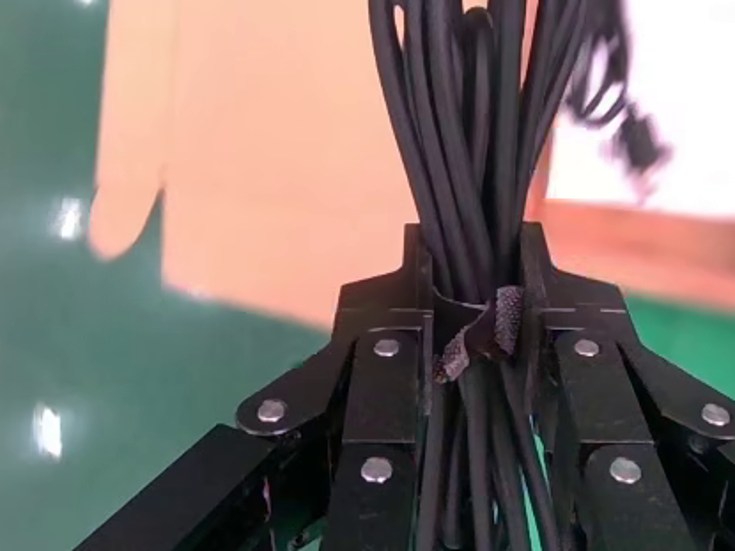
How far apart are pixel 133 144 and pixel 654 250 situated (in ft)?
0.92

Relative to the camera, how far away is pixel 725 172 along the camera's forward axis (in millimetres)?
246

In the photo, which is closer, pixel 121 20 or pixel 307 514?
pixel 307 514

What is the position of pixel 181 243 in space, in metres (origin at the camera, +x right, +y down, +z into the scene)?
(-0.092, -0.016, 0.395)

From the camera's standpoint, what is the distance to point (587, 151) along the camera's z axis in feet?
0.90

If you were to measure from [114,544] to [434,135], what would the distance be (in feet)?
0.29

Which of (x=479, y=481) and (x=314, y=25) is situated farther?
(x=314, y=25)

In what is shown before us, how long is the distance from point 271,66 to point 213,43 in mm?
43

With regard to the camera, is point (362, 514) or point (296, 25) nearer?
point (362, 514)

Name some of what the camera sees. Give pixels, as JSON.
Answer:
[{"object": "data cable", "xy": [479, 69]}]

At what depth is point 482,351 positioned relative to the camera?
14.8 cm

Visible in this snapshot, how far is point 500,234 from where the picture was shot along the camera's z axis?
0.496 feet

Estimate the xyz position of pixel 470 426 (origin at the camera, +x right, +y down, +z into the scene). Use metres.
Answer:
(0.020, 0.028, 0.146)

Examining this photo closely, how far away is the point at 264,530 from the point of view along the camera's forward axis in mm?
104

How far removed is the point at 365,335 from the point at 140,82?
0.33 m

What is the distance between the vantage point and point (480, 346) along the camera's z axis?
0.15 metres

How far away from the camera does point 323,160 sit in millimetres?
327

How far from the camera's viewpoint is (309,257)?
335 mm
